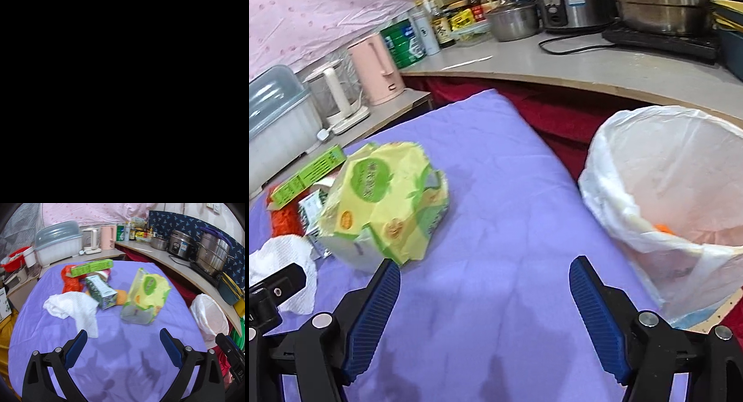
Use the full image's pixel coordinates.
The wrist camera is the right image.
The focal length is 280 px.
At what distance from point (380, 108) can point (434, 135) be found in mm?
461

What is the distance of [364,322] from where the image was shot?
0.249 feet

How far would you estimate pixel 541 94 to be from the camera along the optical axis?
25.75 inches

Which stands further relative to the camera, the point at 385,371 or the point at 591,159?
the point at 591,159

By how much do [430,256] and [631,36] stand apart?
591 millimetres

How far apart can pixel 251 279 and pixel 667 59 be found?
844 millimetres

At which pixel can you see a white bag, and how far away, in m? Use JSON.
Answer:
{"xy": [689, 195], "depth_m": 0.387}

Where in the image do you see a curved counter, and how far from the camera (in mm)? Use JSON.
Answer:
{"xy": [597, 71], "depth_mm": 470}

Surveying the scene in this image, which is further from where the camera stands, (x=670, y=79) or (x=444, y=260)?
(x=670, y=79)

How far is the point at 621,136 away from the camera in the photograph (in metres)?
0.337

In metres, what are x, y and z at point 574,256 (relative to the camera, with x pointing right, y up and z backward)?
(0.073, -0.052, -0.258)

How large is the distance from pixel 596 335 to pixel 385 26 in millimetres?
1253

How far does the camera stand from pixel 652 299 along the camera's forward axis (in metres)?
0.211

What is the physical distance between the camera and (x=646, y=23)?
463 millimetres

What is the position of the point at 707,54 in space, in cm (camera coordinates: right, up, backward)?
(42.1, 27.9, -38.5)

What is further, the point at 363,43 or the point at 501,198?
the point at 363,43

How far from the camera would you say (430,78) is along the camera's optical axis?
0.876m

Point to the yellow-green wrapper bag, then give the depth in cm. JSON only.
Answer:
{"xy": [387, 209], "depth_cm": 27.0}

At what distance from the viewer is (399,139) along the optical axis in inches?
20.83

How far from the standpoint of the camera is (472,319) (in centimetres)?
23.2
